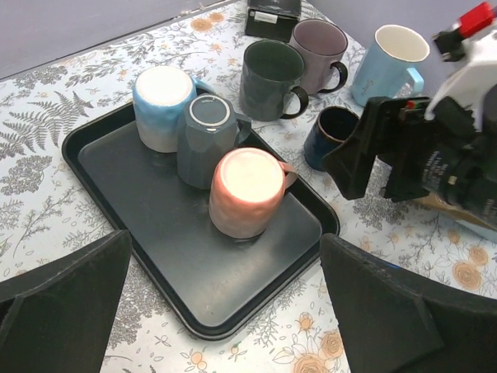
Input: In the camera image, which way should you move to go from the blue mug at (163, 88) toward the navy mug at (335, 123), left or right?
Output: Right.
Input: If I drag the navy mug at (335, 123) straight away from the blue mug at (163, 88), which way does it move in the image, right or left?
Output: Right.
